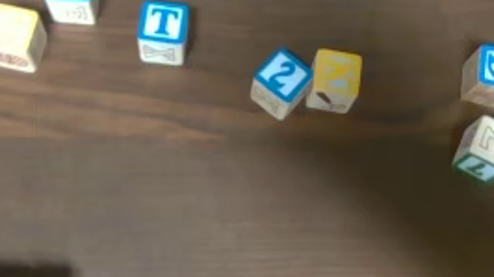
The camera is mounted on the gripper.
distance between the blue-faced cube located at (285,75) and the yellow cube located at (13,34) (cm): 17.6
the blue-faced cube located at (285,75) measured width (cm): 3.4
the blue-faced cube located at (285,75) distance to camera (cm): 39.5
